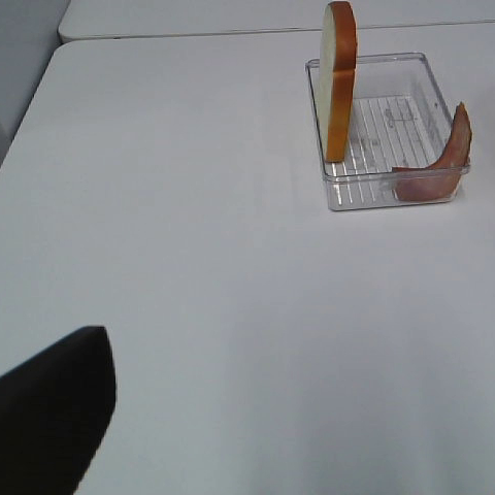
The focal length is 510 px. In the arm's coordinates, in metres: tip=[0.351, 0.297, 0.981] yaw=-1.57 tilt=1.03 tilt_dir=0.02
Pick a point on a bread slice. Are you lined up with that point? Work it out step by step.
Bread slice: at (332, 100)
Going straight down, the gripper lands: below the picture
Offset right in the picture ≈ 0.012 m
Offset up in the picture ≈ 0.332 m
Picture right, in the arm's axes = (cos(yaw), sin(yaw)) = (cos(-1.57), sin(-1.57)) = (0.001, -1.000)
Picture up, in the arm's axes = (-sin(yaw), cos(yaw)) = (1.000, 0.001)
Move = offset right · picture right + offset up · picture up = 0.012 · (0.001, -1.000) + 0.332 · (1.000, 0.001) = (0.332, -0.012) m
New position = tip + move = (0.351, 0.297) + (0.332, -0.012) = (0.683, 0.285) m
Distance to move = √(0.332² + (-0.012)²) = 0.332 m
Lined up (within 0.02 m)? 0.332 ≥ 0.02, so no
